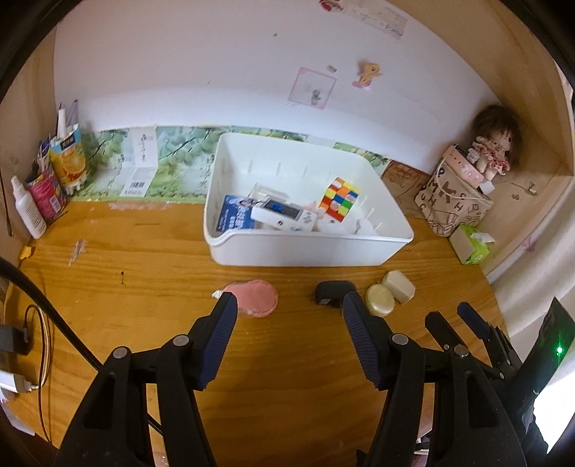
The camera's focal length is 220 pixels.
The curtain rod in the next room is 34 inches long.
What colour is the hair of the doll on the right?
The doll's hair is dark brown.
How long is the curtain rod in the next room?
The curtain rod is 34 inches long.
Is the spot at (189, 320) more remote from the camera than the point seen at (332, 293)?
no
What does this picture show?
A fisheye view of a wooden tabletop with a white bin holding a few items, several small objects in front of it, a doll at the right, and black gripper fingers at the bottom.
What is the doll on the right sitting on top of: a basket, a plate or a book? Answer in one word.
Basket
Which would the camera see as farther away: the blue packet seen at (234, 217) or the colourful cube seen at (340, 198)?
the colourful cube
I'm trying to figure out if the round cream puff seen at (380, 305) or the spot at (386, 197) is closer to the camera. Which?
the round cream puff seen at (380, 305)
